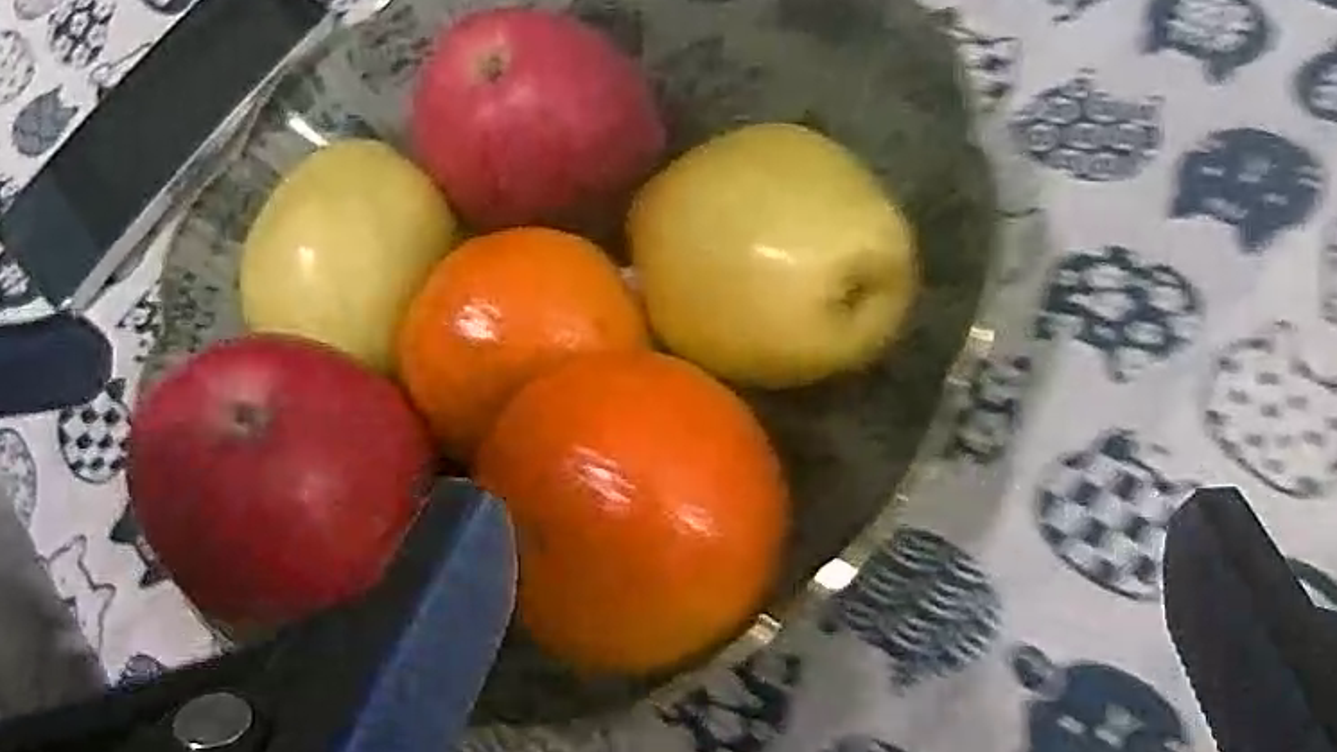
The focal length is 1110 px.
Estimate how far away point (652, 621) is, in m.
0.203
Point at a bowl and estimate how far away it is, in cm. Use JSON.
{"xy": [745, 13], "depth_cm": 36.0}
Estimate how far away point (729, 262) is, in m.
0.246
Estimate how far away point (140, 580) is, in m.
0.272
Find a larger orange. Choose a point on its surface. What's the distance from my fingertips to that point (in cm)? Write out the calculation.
Where the fingertips would meet: pixel (841, 529), depth ≈ 12.9 cm
Larger orange: pixel (645, 490), depth ≈ 20.5 cm
Ahead = object depth − fingertip depth = 20.5 − 12.9 = 7.6 cm
Right of the fingertips ≈ -3.7 cm
Down from the fingertips ≈ 1.4 cm
Straight-line distance = √(ahead² + right² + down²) = √(7.6² + (-3.7)² + 1.4²) = 8.6 cm
